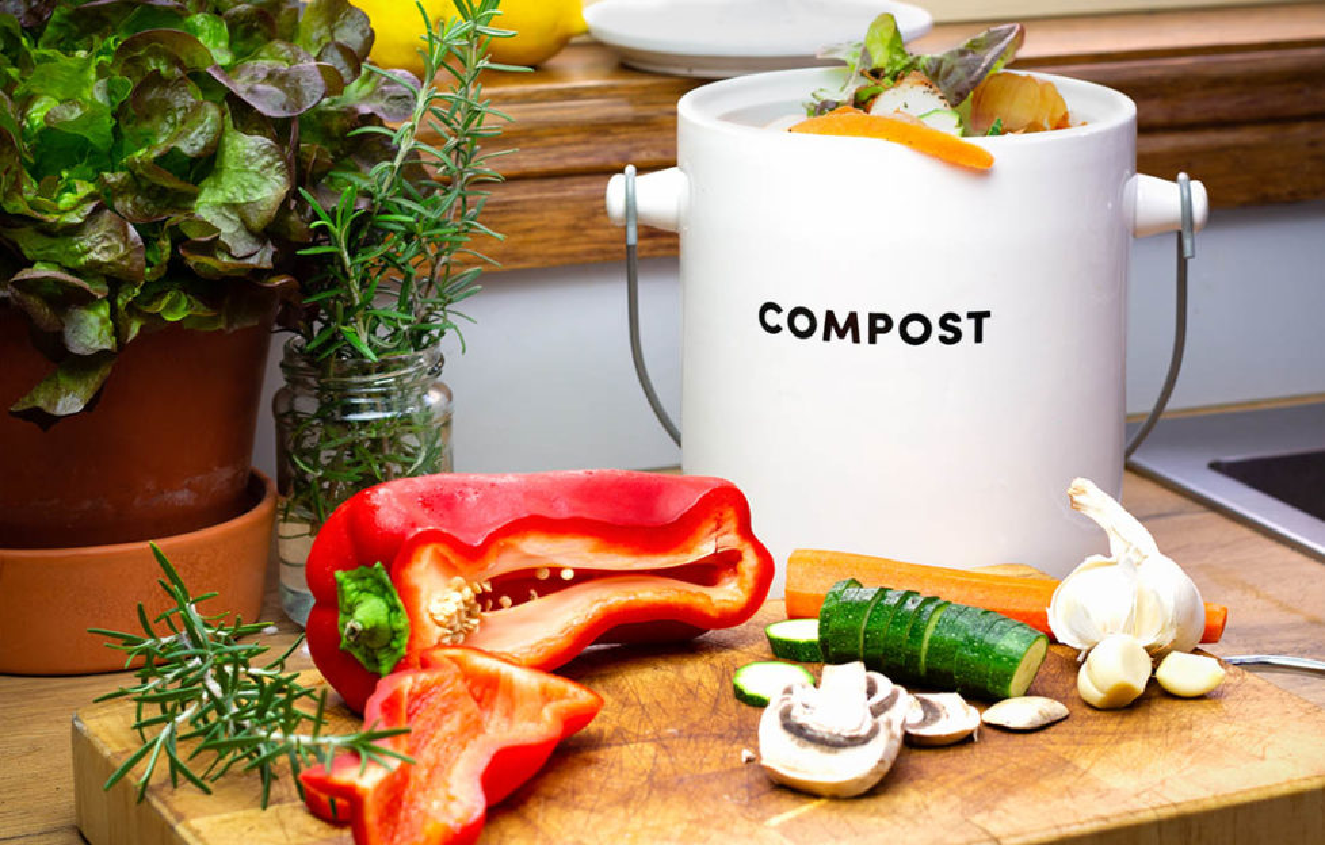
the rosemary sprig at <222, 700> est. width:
6.6cm
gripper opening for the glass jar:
6.9cm
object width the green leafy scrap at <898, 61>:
4.6cm
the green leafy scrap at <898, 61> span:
8.2cm
